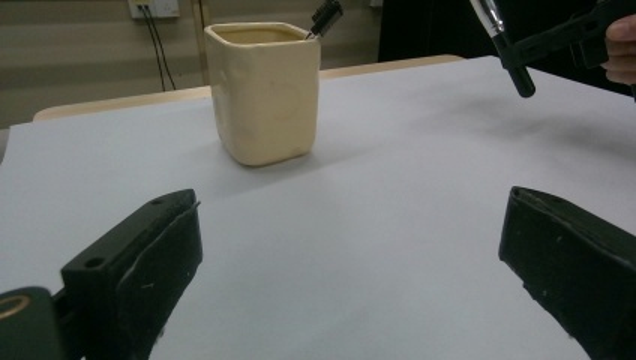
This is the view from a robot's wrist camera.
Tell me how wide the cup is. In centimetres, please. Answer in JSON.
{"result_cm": 9.0}

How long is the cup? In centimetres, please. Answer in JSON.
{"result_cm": 13.4}

